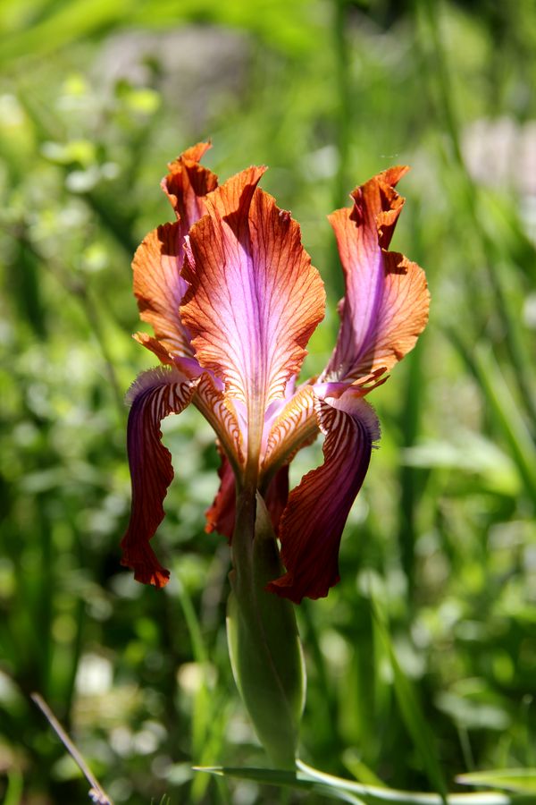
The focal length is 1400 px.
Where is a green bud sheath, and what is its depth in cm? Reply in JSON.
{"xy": [264, 637], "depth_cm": 26.0}
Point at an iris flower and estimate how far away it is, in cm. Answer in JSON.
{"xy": [257, 358], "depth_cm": 26.3}
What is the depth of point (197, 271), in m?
0.25
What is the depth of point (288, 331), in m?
0.26
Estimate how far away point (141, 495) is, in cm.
25.2
